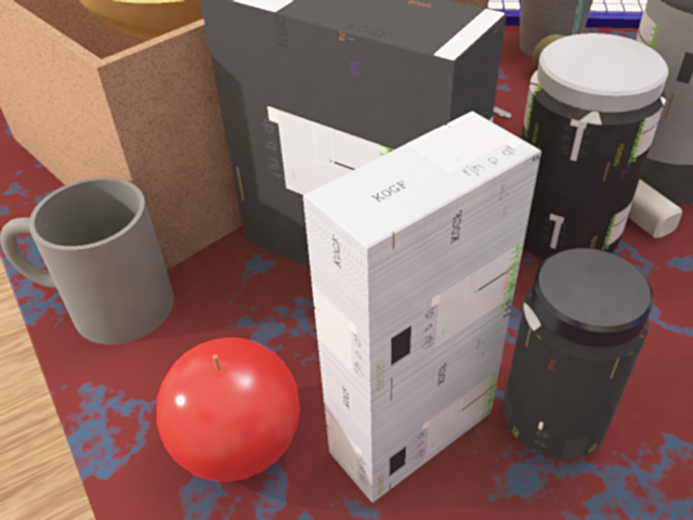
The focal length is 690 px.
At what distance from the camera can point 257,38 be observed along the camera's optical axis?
403mm

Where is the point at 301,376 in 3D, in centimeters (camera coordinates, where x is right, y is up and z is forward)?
(-2.9, -7.6, 44.8)

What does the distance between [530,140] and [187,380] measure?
273 millimetres

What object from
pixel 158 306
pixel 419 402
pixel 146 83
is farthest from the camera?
pixel 158 306

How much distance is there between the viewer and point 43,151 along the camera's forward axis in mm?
600

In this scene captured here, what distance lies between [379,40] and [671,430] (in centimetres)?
28.2

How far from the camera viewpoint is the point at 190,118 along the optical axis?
46.8cm

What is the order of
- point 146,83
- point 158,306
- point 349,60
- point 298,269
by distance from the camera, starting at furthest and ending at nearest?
1. point 298,269
2. point 158,306
3. point 146,83
4. point 349,60

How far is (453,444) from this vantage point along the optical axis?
1.339ft

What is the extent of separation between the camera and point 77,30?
0.645 m

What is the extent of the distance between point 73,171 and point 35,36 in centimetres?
13.1

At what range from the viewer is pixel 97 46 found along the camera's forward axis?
667 mm

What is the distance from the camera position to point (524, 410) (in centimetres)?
38.2

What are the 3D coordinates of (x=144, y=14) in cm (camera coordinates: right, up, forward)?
(-13.9, 16.9, 47.5)

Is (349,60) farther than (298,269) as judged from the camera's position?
No

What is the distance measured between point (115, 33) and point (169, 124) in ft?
0.895

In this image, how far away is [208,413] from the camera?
1.152ft

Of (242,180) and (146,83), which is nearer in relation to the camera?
(146,83)

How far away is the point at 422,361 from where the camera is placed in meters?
0.326

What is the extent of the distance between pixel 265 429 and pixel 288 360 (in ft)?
0.333

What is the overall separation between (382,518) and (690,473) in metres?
0.176

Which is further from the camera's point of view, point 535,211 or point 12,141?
point 12,141

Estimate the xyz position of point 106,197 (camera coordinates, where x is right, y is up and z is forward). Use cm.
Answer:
(-16.3, 4.2, 47.0)
